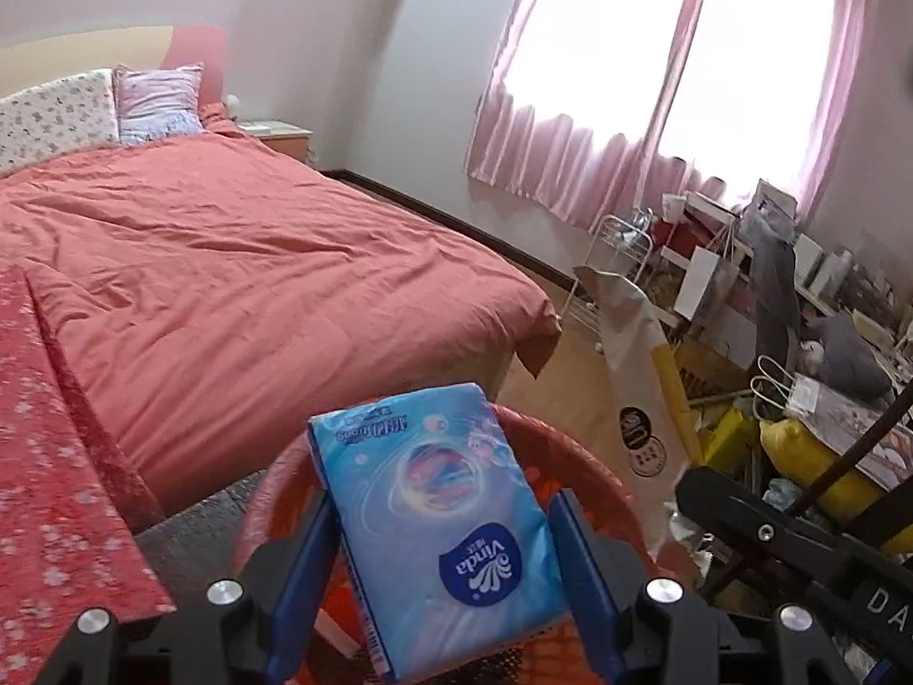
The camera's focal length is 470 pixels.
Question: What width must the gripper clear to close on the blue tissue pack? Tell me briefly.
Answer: From the image, the width of the blue tissue pack is estimated at 0.046 m.

